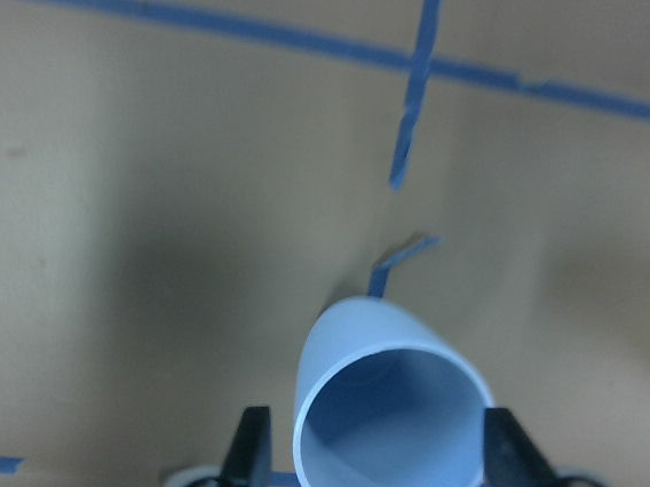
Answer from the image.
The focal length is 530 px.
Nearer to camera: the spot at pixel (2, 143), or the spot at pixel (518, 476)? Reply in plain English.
Looks like the spot at pixel (518, 476).
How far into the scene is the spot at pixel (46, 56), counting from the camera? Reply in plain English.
Roughly 0.292 m.
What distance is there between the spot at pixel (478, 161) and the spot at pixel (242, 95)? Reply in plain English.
It comes to 0.150 m.
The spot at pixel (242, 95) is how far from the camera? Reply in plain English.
Its depth is about 0.307 m.
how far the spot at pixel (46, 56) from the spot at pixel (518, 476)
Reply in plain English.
The distance is about 0.304 m.
